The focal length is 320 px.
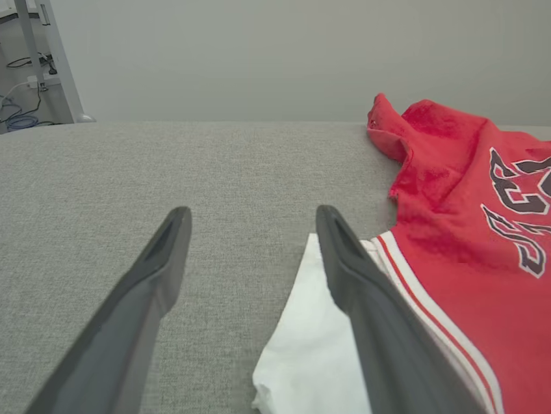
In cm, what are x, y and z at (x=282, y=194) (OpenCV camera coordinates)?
(0.6, -1.1, 28.1)

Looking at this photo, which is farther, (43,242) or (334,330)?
(43,242)

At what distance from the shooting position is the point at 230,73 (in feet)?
1.918

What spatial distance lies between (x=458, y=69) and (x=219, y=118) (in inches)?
17.99

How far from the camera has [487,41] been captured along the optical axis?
567mm

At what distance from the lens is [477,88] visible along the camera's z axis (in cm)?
62.5

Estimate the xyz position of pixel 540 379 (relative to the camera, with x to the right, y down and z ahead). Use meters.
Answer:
(0.144, 0.094, 0.184)

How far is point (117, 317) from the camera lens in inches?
2.49

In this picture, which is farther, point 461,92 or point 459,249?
point 461,92

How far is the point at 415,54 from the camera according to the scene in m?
0.577

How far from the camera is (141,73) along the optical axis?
57.6cm

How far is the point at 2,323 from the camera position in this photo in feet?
0.569

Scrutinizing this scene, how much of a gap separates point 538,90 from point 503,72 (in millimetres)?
90

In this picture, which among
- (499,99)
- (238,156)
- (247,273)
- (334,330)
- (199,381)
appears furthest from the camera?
(499,99)

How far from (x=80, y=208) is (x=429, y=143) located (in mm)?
358

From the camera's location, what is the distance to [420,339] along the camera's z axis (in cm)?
6.5

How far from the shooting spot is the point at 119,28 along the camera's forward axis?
520mm

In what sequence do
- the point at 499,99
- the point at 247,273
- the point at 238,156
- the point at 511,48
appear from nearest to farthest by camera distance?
the point at 247,273 → the point at 238,156 → the point at 511,48 → the point at 499,99

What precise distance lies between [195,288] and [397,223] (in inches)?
6.43

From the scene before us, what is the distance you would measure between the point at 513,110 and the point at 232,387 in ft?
2.474

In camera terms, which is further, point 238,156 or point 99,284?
point 238,156

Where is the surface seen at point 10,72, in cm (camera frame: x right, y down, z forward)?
(-135.9, -69.2, 143.7)

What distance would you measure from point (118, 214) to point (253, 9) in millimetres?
440
